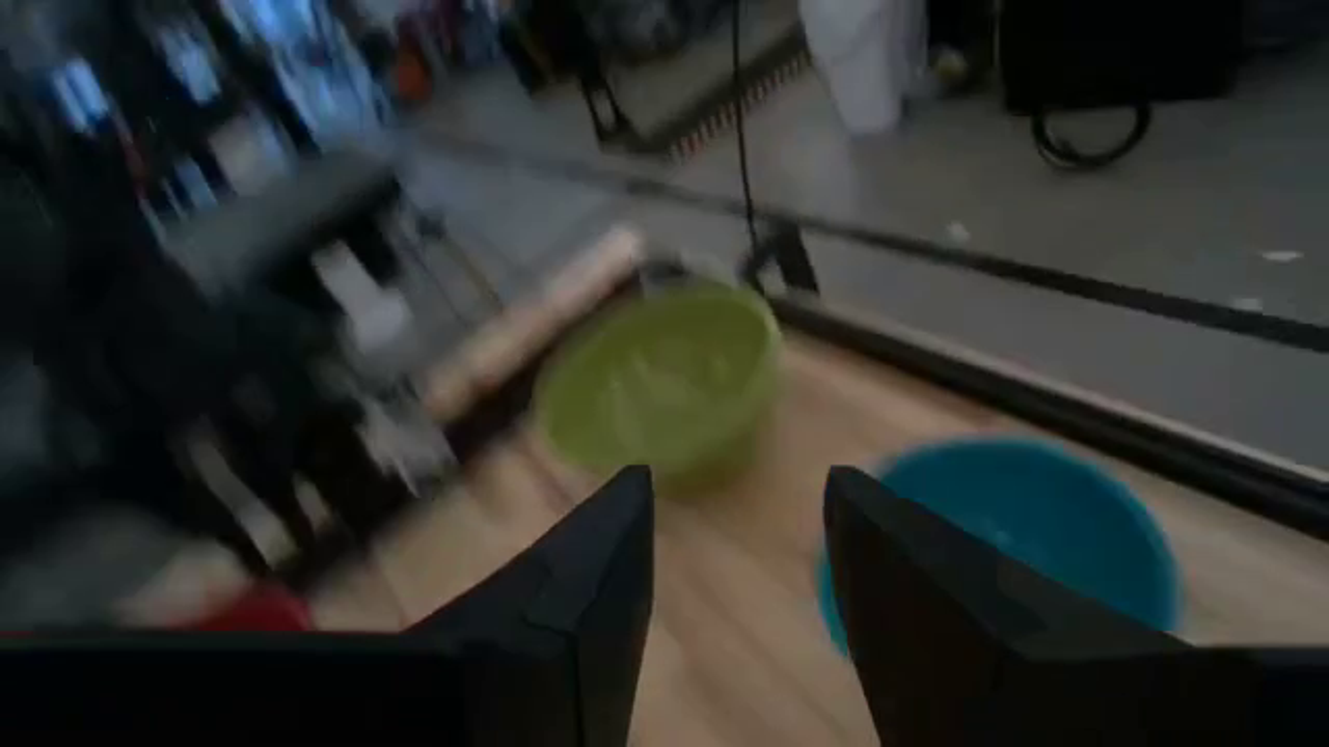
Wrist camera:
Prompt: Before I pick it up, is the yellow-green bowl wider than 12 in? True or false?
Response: False.

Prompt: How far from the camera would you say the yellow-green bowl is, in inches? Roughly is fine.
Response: 22 in.

